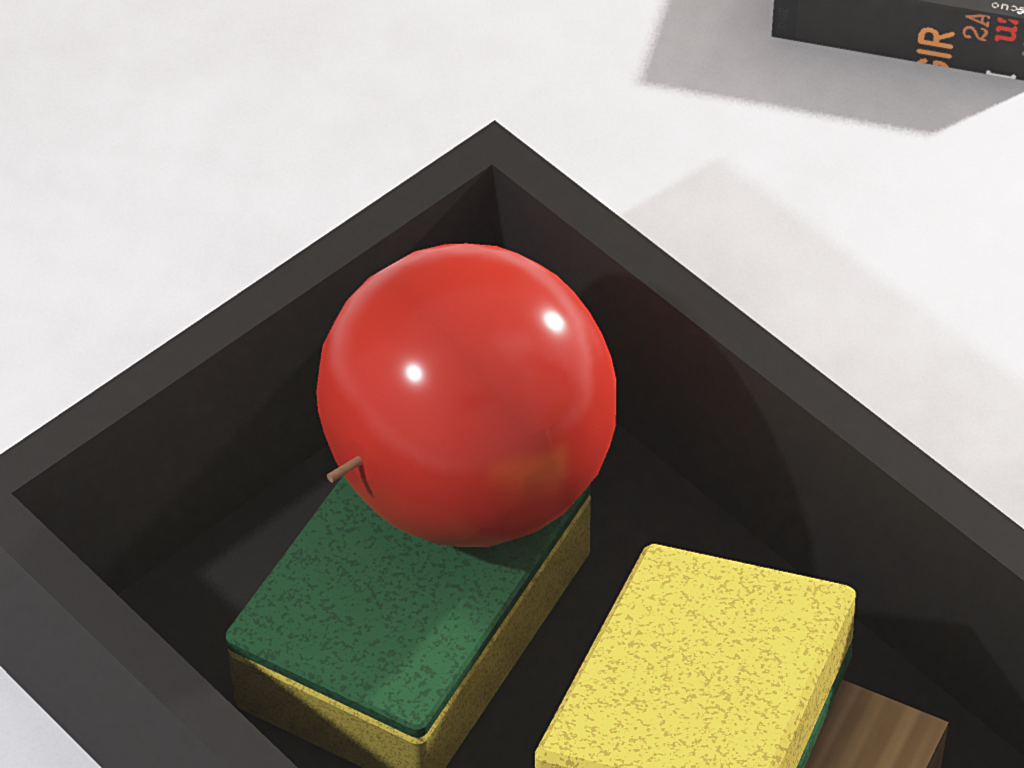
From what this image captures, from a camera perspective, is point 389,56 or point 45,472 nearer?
point 45,472

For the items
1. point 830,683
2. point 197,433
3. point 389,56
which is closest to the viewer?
point 830,683

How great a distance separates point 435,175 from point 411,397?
116 mm

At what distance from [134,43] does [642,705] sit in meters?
0.366

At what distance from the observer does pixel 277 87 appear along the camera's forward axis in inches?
40.93

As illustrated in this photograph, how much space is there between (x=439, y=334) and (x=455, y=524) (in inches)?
2.06

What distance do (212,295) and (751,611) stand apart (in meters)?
0.244

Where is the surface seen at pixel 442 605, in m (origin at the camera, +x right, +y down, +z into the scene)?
(-0.019, 0.061, 0.860)

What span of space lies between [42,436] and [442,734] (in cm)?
13.5

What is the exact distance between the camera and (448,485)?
2.690 ft

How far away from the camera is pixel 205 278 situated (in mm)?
987

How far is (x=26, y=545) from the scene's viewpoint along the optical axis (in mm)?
829

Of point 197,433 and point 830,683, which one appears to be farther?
point 197,433

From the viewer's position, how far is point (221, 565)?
913mm

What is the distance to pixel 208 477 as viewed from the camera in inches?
35.61

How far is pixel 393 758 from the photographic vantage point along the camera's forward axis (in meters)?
0.853

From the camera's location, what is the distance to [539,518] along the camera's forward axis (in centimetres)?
83.7

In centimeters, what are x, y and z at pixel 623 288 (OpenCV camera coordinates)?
(3.2, -2.7, 89.5)

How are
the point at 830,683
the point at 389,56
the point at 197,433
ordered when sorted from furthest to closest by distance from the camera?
1. the point at 389,56
2. the point at 197,433
3. the point at 830,683

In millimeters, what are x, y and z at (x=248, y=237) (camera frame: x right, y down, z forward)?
(-84, -47, 998)

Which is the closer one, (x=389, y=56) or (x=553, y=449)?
(x=553, y=449)

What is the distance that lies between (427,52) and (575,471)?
259 mm

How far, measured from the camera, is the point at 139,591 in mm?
907
